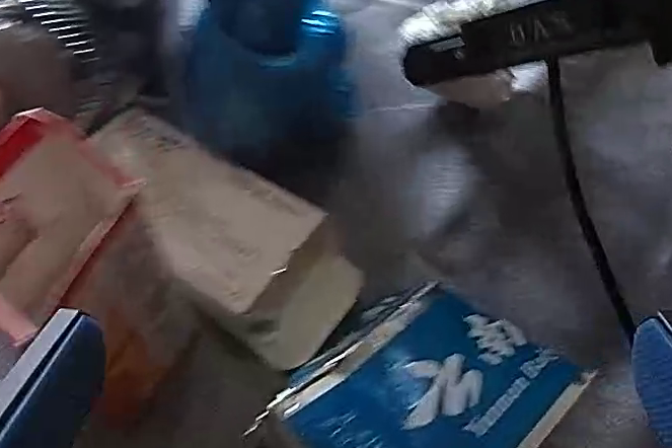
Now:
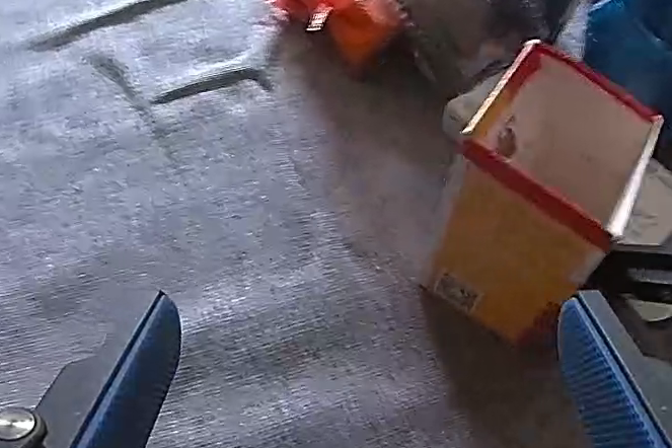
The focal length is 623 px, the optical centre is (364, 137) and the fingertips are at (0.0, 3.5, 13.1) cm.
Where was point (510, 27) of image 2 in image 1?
[85, 77]
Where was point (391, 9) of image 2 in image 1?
out of view
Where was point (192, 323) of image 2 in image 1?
out of view
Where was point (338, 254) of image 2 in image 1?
out of view
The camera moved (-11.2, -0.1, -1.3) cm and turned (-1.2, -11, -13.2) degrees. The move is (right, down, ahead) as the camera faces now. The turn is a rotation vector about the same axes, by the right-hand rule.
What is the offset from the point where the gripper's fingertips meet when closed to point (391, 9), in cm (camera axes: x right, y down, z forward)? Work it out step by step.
Same point in image 1: out of view, so can't triangulate
Estimated depth ≈ 25.8 cm
Right of the camera = (x − centre x) × depth ÷ focal length = (391 − 364) × 25.8 ÷ 623 = 1.1 cm
Down from the camera = (y − centre y) × depth ÷ focal length = (9 − 137) × 25.8 ÷ 623 = -5.3 cm
From the fingertips = (right, down, depth) − fingertips = (1.1, -5.3, 25.8) − (0.0, 3.5, 13.1) = (1.1, -8.8, 12.7) cm
Is that point where the fingertips would close? no
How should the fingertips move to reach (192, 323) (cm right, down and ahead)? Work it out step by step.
Same point in image 1: out of view, so can't triangulate
Estimated depth ≈ 19.7 cm
Right of the camera ≈ -5.8 cm
Down from the camera ≈ 6.3 cm
From the fingertips = (right, down, depth) − fingertips = (-5.8, 6.3, 19.7) − (0.0, 3.5, 13.1) = (-5.8, 2.8, 6.6) cm
Is that point where the fingertips would close? no
